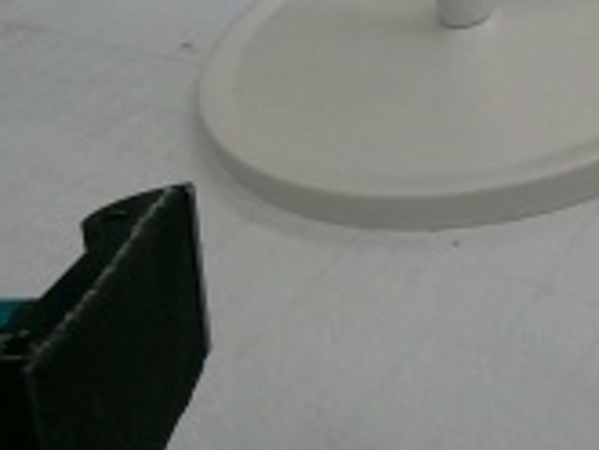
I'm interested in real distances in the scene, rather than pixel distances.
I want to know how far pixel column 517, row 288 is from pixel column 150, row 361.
13.0 centimeters
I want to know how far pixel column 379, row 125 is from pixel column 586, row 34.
7.9 centimeters
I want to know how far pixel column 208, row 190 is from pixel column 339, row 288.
7.4 centimeters
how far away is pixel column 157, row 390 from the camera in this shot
9.0 centimeters
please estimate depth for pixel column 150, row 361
8.8 centimeters
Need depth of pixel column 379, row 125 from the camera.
25.0 centimeters
